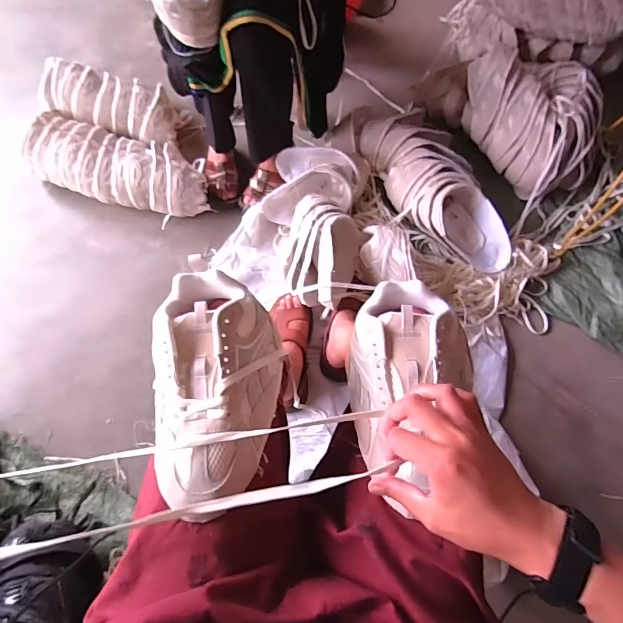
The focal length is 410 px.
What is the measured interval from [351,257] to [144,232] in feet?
1.87

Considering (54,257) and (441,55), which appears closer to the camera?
(54,257)

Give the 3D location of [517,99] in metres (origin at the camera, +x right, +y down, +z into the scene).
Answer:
(0.535, -0.550, 1.062)

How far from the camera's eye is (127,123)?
113.3 centimetres

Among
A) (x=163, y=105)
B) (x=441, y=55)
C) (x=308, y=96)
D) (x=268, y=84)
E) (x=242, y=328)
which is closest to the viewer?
(x=242, y=328)

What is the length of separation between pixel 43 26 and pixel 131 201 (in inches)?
35.39

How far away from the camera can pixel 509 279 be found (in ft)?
3.32

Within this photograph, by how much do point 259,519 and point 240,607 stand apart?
2.89 inches

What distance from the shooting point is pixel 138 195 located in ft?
3.40

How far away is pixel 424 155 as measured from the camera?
41.07 inches

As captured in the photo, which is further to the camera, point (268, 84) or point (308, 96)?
point (308, 96)

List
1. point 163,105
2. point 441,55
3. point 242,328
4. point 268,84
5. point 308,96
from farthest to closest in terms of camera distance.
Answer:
point 441,55, point 163,105, point 308,96, point 268,84, point 242,328

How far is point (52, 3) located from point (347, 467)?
1.83 meters

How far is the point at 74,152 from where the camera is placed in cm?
102.5

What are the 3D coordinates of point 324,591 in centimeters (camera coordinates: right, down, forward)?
(1.3, 26.7, 39.0)

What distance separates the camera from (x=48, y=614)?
0.62 meters

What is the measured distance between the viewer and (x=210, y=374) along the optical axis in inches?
16.16

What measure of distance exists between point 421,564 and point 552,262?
909 millimetres

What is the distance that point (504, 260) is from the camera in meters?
1.02

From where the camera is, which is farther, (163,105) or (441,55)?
(441,55)

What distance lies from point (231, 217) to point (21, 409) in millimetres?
681

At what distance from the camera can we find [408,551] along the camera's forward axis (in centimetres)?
39.6

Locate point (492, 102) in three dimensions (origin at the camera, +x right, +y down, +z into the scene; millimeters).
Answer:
(476, -550, 1077)
